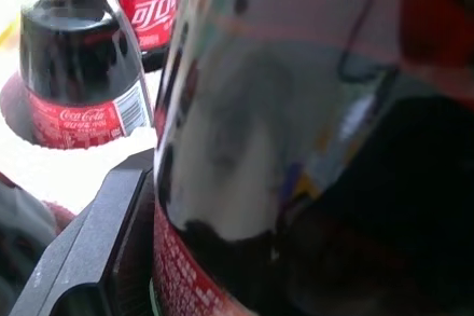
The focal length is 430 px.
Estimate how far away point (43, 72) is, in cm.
16.1
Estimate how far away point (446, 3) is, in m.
0.037
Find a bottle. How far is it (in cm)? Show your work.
Position in the image: (81, 69)
Edges: (22, 21), (116, 0)
Apparent span = sqrt((116 - 22)**2 + (21 - 0)**2) = 96 px
Real span ~ 3.4 cm
Distance = focal length * real span / apparent span = 430 * 3.4 / 96 = 15.2 cm
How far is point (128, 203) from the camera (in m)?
0.071
